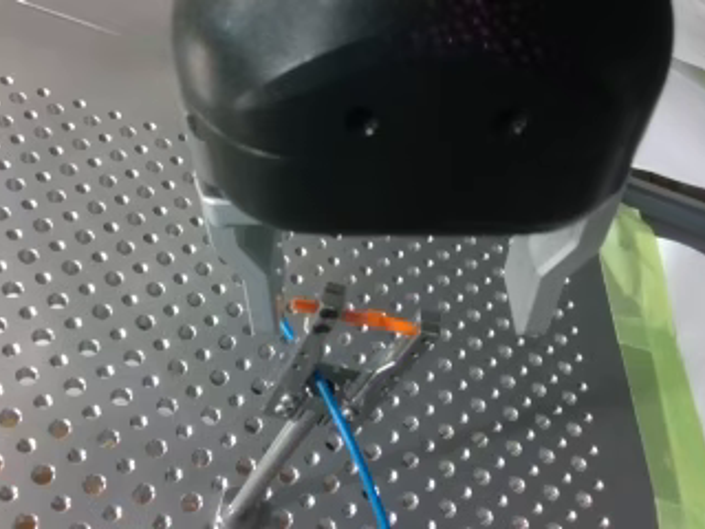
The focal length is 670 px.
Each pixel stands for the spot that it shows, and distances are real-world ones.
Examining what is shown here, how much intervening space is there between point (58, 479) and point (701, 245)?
1.582ft

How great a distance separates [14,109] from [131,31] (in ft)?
0.340

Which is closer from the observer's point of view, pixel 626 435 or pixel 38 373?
pixel 38 373

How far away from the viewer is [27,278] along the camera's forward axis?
31.3 cm

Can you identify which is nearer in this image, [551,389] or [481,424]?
[481,424]

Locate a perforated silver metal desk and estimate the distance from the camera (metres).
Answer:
(40, 274), 0.318 metres

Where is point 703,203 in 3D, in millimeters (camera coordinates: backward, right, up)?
(-570, 296, 51)

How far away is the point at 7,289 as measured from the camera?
0.311 meters

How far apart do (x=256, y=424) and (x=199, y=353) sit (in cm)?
4.4

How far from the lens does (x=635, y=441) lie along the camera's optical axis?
38.6 centimetres

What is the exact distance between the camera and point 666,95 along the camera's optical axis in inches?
25.69

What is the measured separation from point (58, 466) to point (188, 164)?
185mm

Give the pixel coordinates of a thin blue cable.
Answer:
[344, 433]

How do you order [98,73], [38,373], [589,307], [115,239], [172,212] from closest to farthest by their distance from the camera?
[38,373], [115,239], [172,212], [98,73], [589,307]

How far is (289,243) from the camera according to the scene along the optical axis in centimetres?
38.1

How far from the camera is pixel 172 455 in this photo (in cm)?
28.9

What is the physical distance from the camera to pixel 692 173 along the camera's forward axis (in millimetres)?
589

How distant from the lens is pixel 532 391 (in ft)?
1.253

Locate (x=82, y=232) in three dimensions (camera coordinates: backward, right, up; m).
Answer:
(-0.339, -0.136, 0.016)
